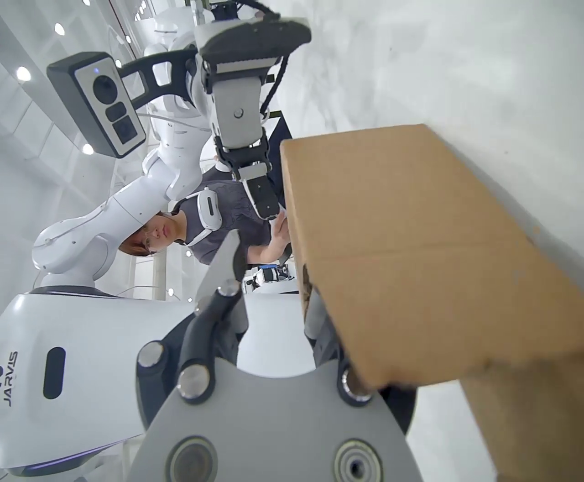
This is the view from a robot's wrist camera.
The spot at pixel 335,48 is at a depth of 18.5 cm.
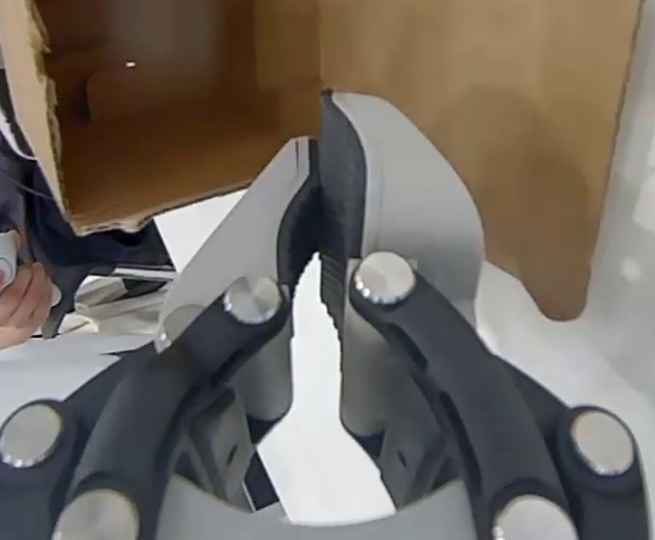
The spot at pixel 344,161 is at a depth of 10.0 cm.
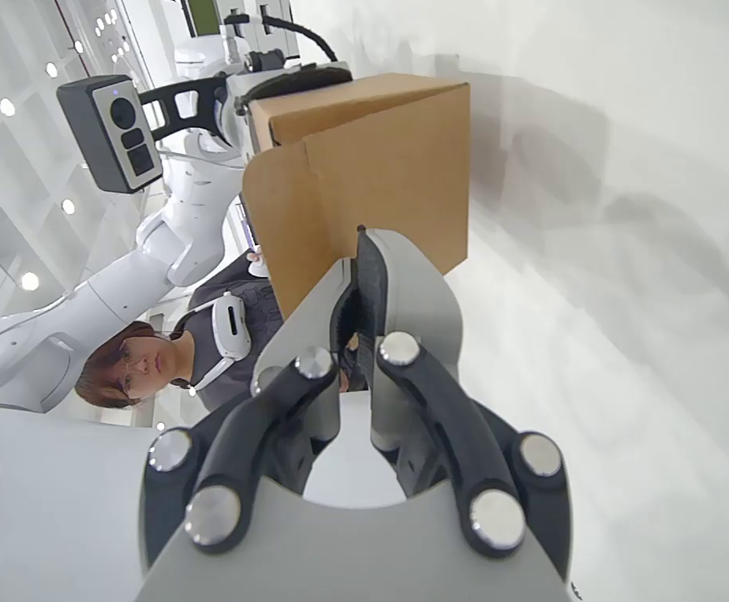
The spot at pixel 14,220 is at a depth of 450.7 cm.
